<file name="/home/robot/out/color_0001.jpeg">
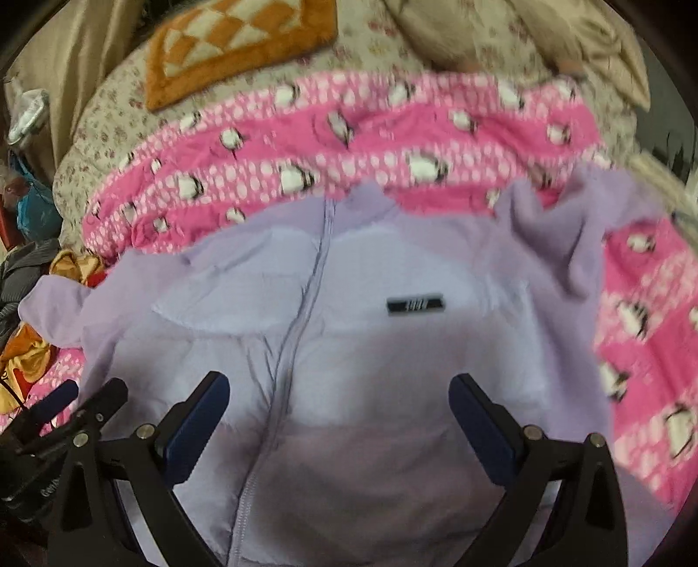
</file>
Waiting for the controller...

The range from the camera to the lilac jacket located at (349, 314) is 197 mm.
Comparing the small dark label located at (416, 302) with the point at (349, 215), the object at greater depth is the point at (349, 215).
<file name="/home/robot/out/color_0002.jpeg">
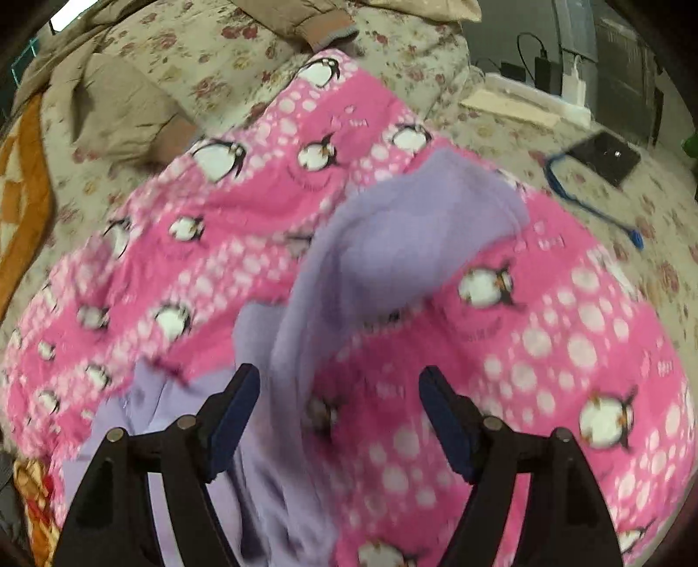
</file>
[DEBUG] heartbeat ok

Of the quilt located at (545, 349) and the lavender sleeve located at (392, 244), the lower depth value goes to the quilt.
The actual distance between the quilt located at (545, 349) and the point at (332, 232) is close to 173 mm.
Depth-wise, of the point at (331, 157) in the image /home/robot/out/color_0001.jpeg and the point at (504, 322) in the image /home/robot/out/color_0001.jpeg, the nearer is the point at (504, 322) in the image /home/robot/out/color_0001.jpeg.
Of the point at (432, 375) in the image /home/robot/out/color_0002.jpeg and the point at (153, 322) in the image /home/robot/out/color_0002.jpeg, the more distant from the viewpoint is the point at (153, 322) in the image /home/robot/out/color_0002.jpeg.
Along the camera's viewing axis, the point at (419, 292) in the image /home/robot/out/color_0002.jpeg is 216 mm out.
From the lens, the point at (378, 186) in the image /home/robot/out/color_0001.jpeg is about 317 mm away.
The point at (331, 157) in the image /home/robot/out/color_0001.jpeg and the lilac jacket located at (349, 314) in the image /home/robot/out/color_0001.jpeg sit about 238 mm from each other.
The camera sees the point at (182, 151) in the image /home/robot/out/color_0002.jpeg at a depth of 231 mm.
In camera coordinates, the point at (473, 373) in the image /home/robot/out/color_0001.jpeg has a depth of 132 mm.
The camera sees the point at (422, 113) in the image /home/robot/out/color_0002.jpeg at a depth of 308 mm.
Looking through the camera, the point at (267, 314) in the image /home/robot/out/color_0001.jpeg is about 211 mm away.
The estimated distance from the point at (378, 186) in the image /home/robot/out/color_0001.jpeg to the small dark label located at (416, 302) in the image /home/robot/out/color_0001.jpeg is 189 mm.
